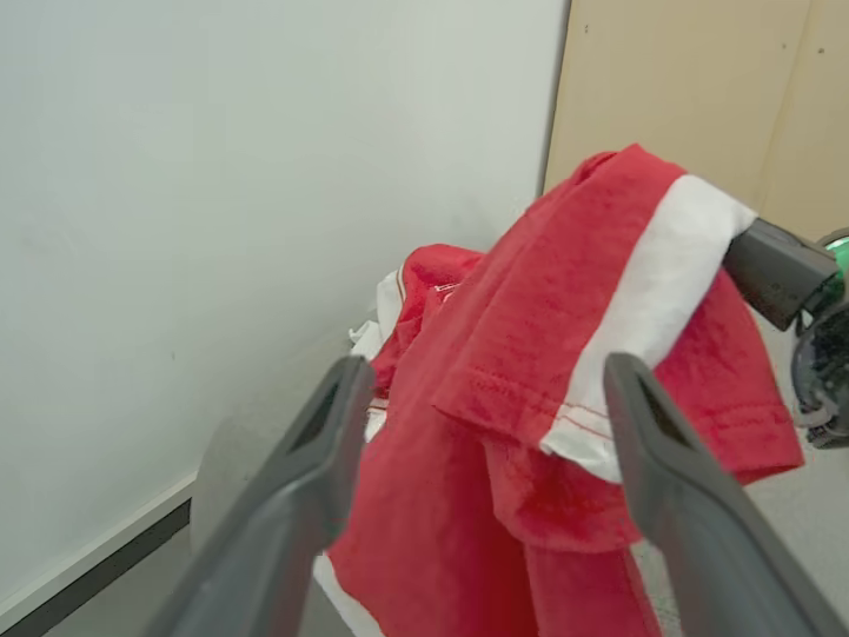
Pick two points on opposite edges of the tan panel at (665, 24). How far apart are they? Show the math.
True size: about 50.6 cm
Opposite edges: (572, 10), (797, 45)
Size in the image = sqrt((797 - 572)^2 + (45 - 10)^2) = 228 px
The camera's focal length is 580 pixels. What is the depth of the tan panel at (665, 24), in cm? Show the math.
Depth = focal length * true size / size in the image = 580 * 50.6 / 228 = 128.7 cm
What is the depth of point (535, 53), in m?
1.367
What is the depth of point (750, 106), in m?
1.294
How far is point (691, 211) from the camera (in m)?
0.190
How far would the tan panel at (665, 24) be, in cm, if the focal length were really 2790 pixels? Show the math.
Depth = focal length * true size / size in the image = 2790 * 50.6 / 228 = 619.2 cm
